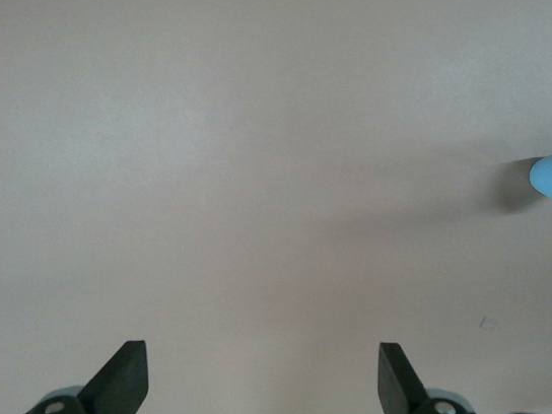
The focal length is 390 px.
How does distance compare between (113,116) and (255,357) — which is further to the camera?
(255,357)

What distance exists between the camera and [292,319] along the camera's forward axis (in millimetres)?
627

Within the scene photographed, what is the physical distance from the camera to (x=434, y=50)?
0.564m

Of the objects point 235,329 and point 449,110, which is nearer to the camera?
point 449,110

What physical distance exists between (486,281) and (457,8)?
0.414 m

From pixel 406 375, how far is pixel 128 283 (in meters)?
0.572

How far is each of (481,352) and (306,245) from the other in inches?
13.65

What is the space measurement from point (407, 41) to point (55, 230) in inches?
23.46

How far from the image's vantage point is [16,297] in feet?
2.049

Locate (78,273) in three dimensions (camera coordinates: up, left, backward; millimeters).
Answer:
(-104, 308, -618)

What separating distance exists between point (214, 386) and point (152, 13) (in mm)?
579

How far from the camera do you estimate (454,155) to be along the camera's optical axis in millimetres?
586

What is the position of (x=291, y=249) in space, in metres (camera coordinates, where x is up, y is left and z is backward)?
(-0.066, -0.025, -0.609)

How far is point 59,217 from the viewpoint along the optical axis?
605 millimetres

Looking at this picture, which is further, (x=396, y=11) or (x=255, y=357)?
(x=255, y=357)

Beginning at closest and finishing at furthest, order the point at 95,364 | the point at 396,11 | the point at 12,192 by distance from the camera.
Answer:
the point at 396,11, the point at 12,192, the point at 95,364

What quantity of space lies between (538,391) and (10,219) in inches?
35.48

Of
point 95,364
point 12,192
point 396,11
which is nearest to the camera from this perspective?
point 396,11

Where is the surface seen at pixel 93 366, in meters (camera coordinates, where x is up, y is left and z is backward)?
(-0.262, 0.298, -0.642)

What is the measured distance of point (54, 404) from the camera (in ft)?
0.354

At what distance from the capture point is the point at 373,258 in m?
0.611

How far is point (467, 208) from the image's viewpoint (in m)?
0.598

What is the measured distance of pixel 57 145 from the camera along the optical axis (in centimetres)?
58.9
